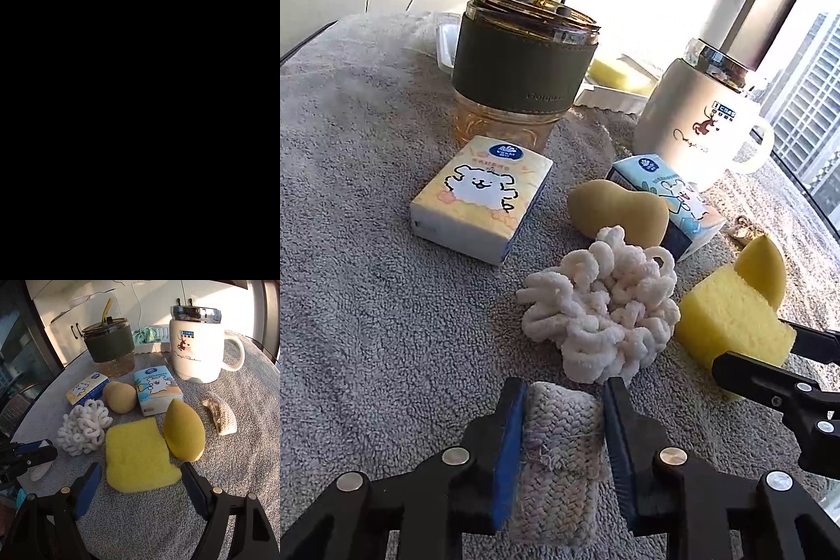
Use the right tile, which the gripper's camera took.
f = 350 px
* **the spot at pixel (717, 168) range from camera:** 10 inches
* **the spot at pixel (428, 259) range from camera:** 7 inches
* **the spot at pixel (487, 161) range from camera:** 7 inches
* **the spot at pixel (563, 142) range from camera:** 11 inches
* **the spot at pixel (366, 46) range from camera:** 13 inches
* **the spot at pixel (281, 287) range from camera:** 5 inches
